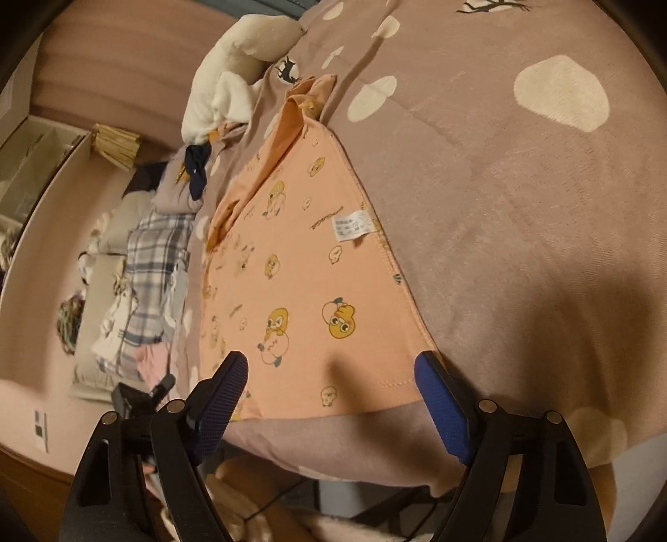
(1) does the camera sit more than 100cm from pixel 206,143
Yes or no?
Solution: no
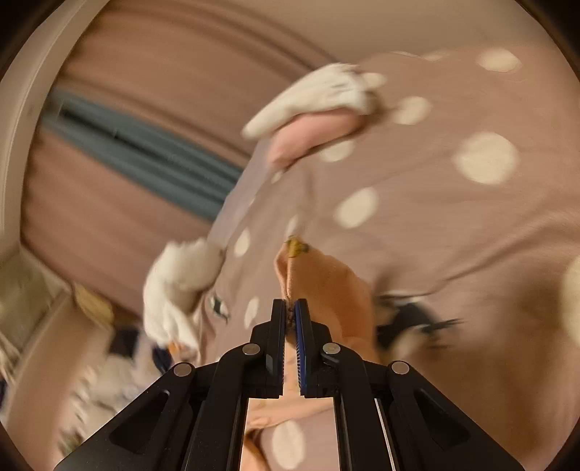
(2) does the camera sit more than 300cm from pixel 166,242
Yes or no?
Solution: no
